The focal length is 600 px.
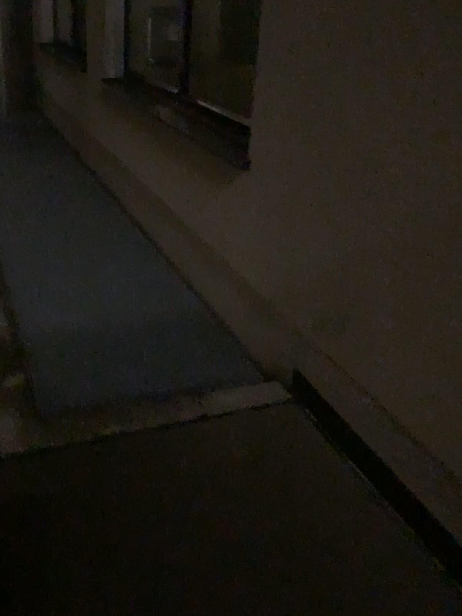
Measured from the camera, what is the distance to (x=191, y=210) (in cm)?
326

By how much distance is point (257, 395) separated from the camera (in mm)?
2417

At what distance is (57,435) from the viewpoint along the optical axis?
211 cm

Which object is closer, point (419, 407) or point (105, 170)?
point (419, 407)

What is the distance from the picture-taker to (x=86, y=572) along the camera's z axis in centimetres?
165

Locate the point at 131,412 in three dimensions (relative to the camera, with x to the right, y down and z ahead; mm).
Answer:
(-367, 386, 2252)

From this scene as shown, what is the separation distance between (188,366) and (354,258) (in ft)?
3.07

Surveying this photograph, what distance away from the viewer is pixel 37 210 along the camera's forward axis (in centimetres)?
421

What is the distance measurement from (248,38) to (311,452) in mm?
2555

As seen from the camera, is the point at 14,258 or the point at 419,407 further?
the point at 14,258

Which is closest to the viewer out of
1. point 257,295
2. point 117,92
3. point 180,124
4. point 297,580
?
point 297,580

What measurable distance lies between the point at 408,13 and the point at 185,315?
178 centimetres

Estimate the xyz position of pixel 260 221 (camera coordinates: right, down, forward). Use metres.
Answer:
(0.12, -0.37, 2.54)

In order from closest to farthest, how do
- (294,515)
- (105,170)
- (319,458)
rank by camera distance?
(294,515) < (319,458) < (105,170)

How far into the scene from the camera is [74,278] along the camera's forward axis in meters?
3.27

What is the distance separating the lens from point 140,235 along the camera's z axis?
3.99 m

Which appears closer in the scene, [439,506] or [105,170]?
[439,506]

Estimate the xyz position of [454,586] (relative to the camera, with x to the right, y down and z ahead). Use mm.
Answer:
(601, 749, 1659)

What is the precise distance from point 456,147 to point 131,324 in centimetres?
178

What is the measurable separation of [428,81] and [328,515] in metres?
1.29

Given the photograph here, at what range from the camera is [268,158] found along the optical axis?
2.41m

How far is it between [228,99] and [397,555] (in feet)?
9.70

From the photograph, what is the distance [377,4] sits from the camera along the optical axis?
1687mm
